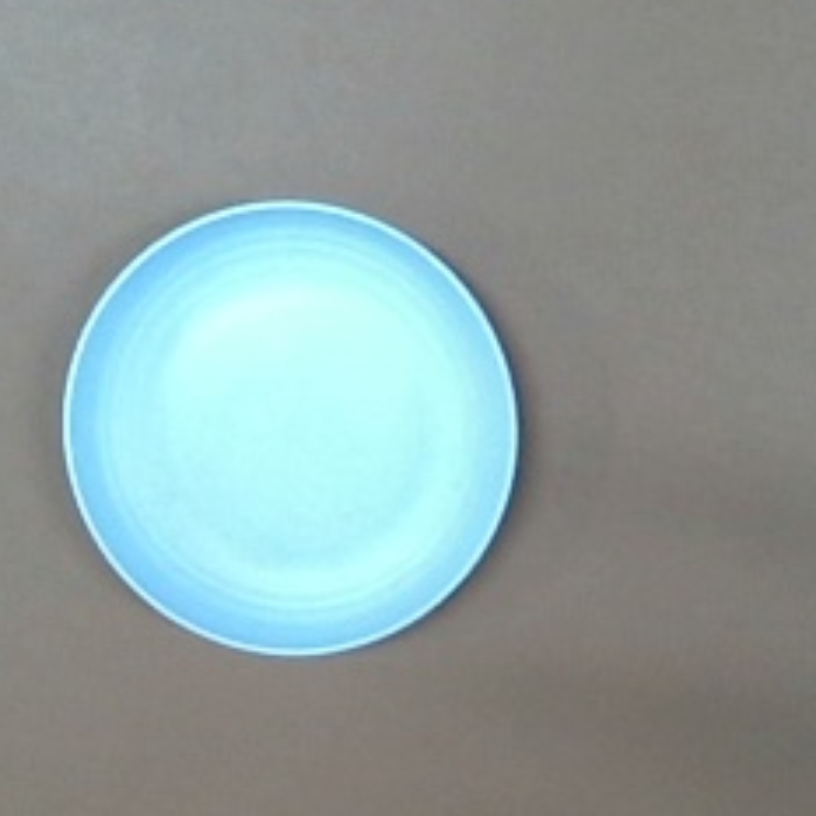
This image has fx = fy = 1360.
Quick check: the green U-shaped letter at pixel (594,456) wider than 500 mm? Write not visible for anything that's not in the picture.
not visible

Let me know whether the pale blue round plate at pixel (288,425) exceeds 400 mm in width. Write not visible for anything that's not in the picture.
no

